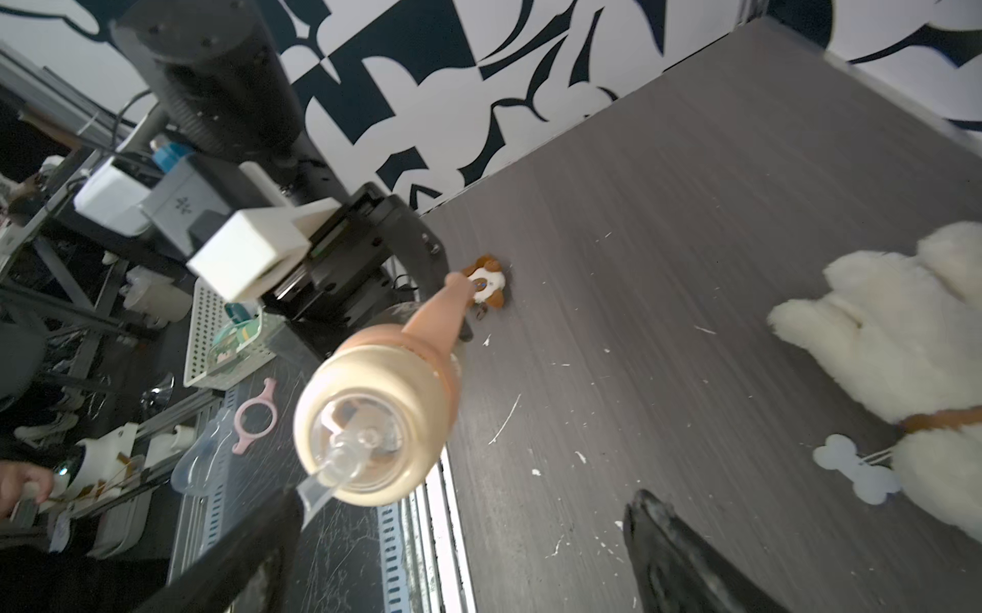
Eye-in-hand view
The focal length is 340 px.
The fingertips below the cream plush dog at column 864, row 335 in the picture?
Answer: Yes.
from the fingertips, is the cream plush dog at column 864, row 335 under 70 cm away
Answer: Yes.
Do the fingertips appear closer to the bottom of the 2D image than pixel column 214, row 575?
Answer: No.
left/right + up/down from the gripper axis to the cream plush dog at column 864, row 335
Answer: Right 35.6 cm, then down 7.2 cm.
